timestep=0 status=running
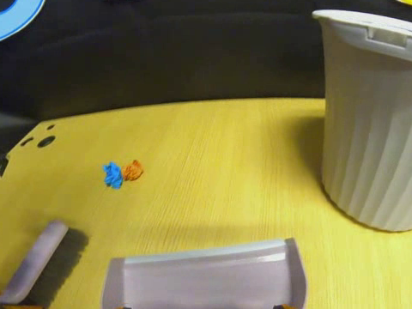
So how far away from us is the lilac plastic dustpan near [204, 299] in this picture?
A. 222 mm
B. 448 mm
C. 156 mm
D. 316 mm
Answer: A
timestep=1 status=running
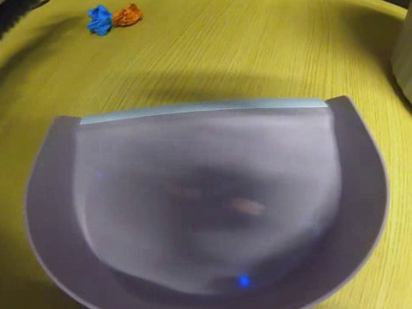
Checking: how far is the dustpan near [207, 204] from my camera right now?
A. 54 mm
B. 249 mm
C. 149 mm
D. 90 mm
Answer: C
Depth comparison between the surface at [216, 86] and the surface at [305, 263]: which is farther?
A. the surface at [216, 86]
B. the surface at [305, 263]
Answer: A
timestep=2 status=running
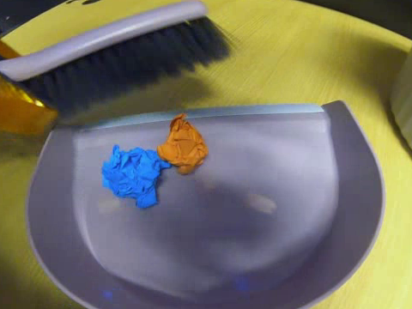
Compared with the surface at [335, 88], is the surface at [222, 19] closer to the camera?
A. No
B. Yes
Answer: A
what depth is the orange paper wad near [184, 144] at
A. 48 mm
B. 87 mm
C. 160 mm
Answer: C
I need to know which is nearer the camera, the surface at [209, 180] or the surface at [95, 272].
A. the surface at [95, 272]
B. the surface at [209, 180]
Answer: A
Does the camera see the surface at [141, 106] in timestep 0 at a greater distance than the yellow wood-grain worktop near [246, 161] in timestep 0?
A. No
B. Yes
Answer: B
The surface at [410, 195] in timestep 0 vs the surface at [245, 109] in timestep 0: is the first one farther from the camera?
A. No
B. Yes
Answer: A
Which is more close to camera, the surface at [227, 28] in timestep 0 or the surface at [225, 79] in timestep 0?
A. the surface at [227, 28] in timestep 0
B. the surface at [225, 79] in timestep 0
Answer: A
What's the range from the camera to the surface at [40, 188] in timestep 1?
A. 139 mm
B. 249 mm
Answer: A
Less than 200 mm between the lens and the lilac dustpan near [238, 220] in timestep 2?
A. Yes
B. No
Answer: A
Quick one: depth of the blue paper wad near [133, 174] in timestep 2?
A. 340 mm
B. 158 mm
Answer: B
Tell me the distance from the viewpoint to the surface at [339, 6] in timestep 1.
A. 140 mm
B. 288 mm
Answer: B
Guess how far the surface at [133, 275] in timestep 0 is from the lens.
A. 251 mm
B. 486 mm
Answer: A
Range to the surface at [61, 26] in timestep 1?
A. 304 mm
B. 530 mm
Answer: A
